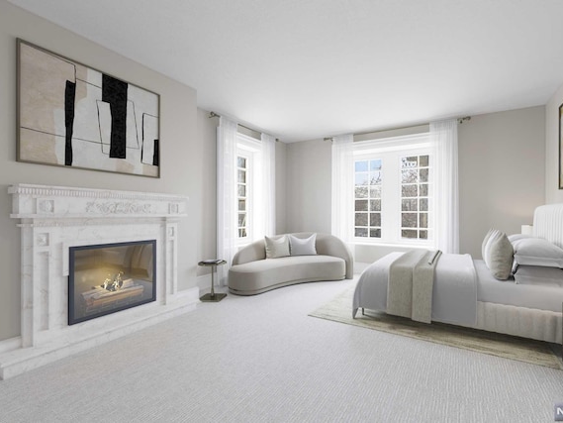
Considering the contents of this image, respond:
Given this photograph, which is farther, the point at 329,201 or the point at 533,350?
the point at 329,201

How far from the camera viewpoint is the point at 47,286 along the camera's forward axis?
7.95 ft

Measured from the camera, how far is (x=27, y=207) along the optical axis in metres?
2.29

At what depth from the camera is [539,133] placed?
4.22 m

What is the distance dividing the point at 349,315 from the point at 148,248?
2405 mm

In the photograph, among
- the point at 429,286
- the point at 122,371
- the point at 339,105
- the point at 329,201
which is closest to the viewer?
the point at 122,371

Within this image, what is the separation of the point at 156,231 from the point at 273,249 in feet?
7.07

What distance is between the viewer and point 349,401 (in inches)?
71.2

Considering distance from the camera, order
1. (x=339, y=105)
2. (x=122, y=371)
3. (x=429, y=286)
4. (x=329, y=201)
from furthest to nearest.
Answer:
(x=329, y=201), (x=339, y=105), (x=429, y=286), (x=122, y=371)

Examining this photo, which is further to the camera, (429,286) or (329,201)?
(329,201)

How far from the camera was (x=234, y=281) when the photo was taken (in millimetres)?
4209

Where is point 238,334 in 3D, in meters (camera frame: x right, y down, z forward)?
(-0.41, 1.20, 2.83)

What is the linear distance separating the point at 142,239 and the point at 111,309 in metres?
0.75

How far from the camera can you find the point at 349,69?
125 inches

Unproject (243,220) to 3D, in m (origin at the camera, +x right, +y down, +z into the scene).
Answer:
(-0.70, 0.17, 5.44)

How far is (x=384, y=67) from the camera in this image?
3121 millimetres

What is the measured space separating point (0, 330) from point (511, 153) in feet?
20.7

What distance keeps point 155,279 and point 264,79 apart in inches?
104

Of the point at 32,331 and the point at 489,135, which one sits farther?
the point at 489,135

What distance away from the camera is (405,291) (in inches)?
115

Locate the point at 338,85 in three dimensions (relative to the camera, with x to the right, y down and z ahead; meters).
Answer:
(0.71, -1.55, 3.58)

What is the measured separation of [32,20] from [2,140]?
103 cm

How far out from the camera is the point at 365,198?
5805 millimetres
